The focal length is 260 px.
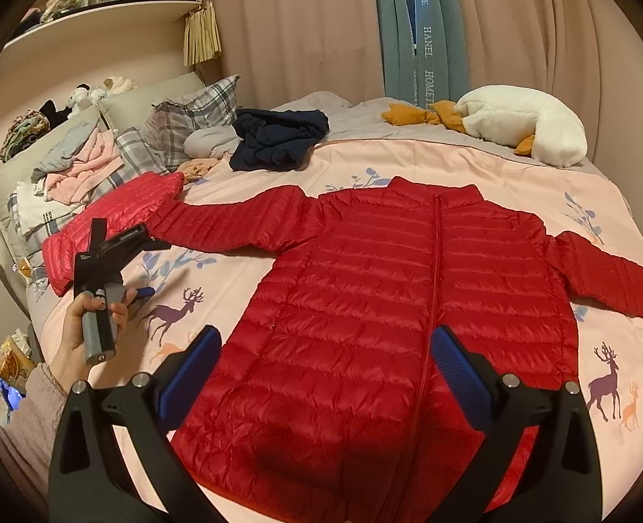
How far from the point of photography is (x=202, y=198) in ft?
2.064

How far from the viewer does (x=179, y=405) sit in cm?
6.7

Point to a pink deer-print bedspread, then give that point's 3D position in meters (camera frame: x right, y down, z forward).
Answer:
(251, 276), at (-0.105, 0.023, 0.373)

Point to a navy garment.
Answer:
(280, 139)

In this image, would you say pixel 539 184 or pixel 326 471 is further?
pixel 539 184

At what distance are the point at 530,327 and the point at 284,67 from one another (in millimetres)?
1589

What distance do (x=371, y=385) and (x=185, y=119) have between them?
44.81 inches

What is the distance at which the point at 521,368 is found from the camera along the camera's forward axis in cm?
17.5

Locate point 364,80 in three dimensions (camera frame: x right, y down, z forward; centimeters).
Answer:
(22.4, -96.0, 109.9)

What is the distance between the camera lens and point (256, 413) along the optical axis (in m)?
0.186

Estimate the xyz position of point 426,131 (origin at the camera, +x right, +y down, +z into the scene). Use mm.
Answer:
(321, -394, 659)

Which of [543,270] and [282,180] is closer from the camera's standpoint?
[543,270]

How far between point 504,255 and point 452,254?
0.263ft

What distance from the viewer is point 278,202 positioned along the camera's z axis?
422mm

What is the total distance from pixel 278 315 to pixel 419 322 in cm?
15.3

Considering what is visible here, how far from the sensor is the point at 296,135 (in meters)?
0.665

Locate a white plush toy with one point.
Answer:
[529, 122]

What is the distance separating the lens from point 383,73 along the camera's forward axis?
1.030 metres

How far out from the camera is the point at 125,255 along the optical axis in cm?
27.0

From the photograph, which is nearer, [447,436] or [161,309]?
[447,436]
